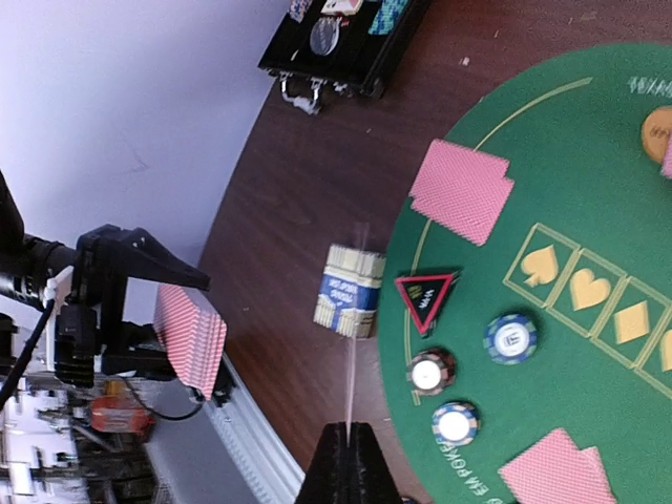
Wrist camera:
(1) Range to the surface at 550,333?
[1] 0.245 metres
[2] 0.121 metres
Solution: [1]
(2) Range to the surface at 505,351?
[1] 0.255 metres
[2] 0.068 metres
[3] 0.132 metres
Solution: [1]
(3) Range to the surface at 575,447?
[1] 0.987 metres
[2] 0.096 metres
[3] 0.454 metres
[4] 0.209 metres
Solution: [4]
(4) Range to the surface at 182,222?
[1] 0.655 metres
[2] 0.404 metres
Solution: [1]
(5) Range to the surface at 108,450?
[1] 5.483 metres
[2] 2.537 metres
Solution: [2]
